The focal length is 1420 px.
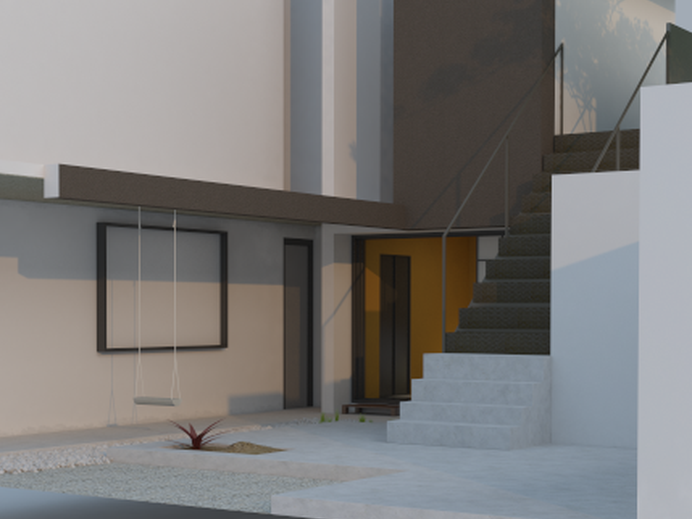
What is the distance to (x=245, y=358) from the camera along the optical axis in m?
16.1

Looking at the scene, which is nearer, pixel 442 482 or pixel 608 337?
pixel 442 482

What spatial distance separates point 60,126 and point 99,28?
1.16 meters

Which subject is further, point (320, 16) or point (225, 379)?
point (320, 16)

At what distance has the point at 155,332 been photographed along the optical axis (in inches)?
582

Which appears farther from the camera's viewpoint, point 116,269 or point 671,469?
point 116,269

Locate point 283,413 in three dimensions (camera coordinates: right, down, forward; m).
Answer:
(-0.71, 1.75, 16.06)

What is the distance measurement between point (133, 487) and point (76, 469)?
1232mm

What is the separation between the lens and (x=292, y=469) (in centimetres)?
1040

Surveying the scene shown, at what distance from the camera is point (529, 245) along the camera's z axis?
526 inches

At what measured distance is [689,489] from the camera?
7.05m

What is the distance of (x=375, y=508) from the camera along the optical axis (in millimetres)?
8076

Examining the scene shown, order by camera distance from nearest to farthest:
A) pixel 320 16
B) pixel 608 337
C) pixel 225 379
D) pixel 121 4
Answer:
pixel 608 337 < pixel 121 4 < pixel 225 379 < pixel 320 16

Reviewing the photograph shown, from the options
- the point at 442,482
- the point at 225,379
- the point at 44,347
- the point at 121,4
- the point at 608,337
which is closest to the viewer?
the point at 442,482

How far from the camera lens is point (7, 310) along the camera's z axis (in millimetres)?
13133

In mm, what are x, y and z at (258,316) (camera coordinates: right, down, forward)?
(-997, 658, 16300)

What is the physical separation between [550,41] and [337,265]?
3.53 m

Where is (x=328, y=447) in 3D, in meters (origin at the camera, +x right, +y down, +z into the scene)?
(-0.14, 1.52, 11.48)

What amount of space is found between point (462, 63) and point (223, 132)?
2786mm

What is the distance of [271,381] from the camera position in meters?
16.5

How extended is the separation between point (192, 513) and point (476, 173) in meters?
4.62

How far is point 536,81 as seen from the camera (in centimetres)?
1445

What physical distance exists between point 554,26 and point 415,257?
3970 mm
